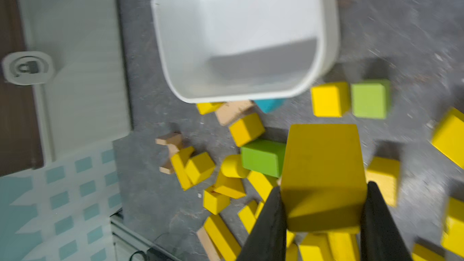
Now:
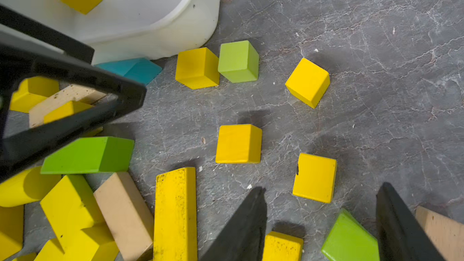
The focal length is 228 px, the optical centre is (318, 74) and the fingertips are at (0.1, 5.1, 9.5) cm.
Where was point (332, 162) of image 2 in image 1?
out of view
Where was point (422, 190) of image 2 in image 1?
out of view
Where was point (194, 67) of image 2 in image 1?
[330, 108]
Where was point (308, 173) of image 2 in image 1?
[460, 238]
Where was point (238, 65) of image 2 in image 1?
[375, 110]
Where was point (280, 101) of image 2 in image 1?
[418, 137]
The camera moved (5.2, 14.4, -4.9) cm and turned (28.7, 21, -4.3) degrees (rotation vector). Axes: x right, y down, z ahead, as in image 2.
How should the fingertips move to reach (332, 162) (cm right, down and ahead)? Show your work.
Same point in image 1: out of view, so can't triangulate
Depth ≈ 18.2 cm
Right of the camera ≈ 1.2 cm
Down from the camera ≈ 6.5 cm
Offset = (right, down, depth) - fingertips = (1.2, 6.5, 18.2) - (0.1, 5.1, 9.5) = (1.1, 1.4, 8.7) cm
Between the fingers? no
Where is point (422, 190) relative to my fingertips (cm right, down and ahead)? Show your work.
Same point in image 1: out of view, so can't triangulate
Depth ≈ 19.4 cm
Right of the camera ≈ 8.9 cm
Down from the camera ≈ 9.2 cm
Offset = (right, down, depth) - fingertips = (8.9, 9.2, 19.4) - (0.1, 5.1, 9.5) = (8.8, 4.1, 9.9) cm
Between the fingers? no
